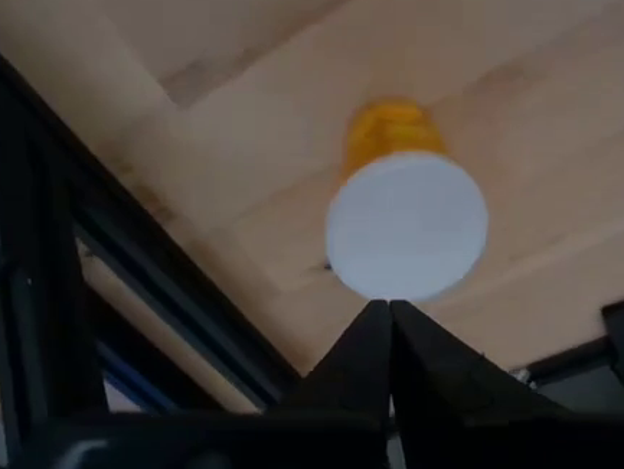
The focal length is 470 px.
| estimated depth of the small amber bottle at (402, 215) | 5.0 inches |
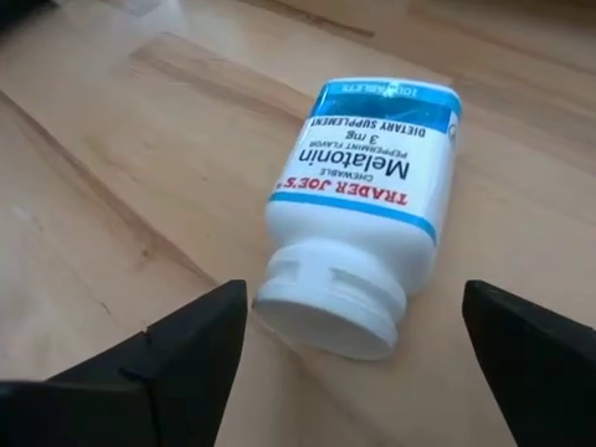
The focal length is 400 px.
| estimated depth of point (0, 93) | 10.3 inches |
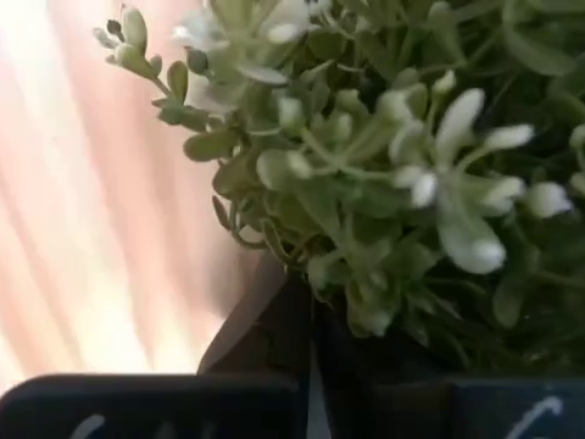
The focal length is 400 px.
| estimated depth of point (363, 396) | 2.4 inches |
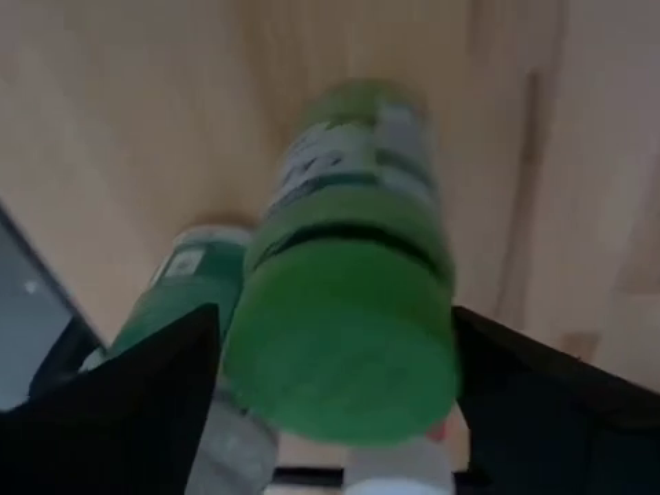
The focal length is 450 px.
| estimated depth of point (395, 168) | 4.2 inches |
